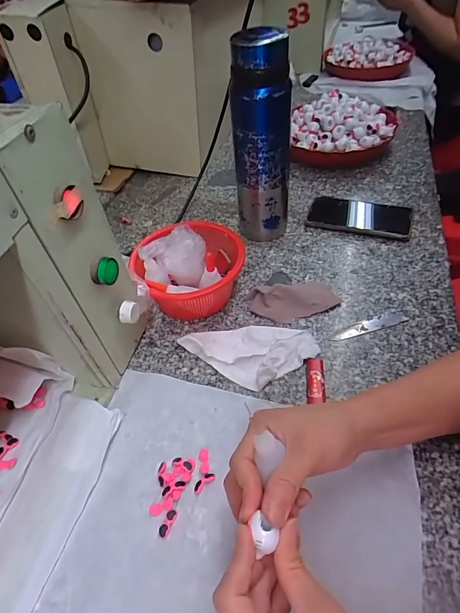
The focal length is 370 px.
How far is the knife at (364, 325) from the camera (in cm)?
47.3
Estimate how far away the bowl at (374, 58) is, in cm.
101.1
